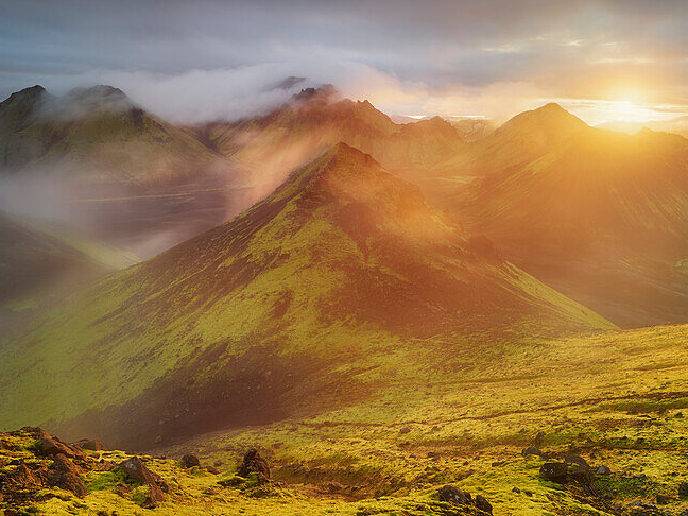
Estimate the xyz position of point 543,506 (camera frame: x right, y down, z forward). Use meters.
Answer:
(11.93, 14.82, 28.50)

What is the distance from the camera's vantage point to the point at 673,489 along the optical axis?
29497 millimetres

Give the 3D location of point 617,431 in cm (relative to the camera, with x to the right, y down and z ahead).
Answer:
(2333, 1478, 4012)

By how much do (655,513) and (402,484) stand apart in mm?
19770

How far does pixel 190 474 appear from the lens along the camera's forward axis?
36463mm

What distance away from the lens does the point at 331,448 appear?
191ft

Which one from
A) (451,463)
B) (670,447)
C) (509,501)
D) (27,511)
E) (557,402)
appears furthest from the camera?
(557,402)

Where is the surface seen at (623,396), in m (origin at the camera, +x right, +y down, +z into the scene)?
(28.95, 14.32, 48.61)

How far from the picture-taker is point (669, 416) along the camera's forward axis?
40.9 m

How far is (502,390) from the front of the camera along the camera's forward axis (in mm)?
66981

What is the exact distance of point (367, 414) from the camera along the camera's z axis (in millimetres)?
71198

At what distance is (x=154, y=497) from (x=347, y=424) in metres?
44.7

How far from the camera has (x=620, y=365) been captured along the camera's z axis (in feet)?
204

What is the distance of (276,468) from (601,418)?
117 feet

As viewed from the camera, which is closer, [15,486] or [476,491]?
[15,486]

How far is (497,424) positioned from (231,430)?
46401mm

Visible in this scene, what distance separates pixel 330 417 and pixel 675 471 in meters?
49.7

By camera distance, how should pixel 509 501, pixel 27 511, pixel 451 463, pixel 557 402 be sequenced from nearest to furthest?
1. pixel 27 511
2. pixel 509 501
3. pixel 451 463
4. pixel 557 402

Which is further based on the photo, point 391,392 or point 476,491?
point 391,392

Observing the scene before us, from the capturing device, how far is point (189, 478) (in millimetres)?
34724

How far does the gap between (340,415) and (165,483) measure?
4637 centimetres

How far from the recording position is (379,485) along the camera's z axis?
43.2 metres

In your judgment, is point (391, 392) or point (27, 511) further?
point (391, 392)
